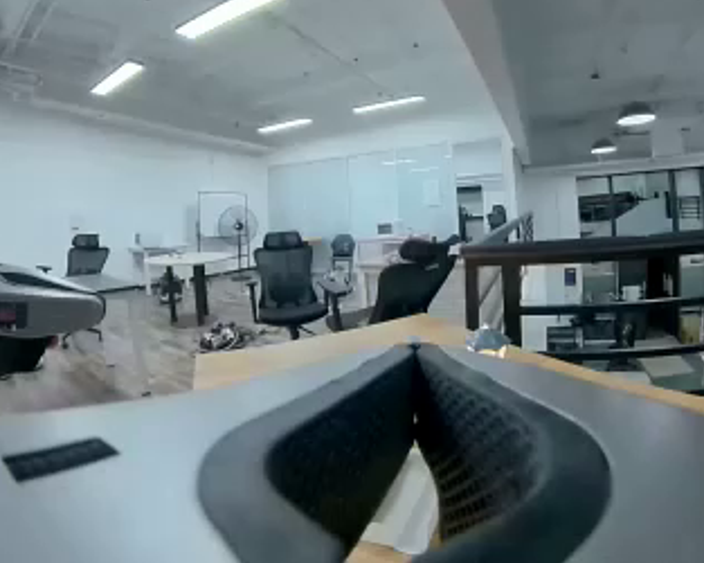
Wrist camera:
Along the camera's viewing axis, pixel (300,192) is 6.08 meters out.
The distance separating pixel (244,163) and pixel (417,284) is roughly 5.64 meters.
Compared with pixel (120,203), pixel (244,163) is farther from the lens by 1.45 meters.
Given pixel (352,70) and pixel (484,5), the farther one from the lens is pixel (352,70).
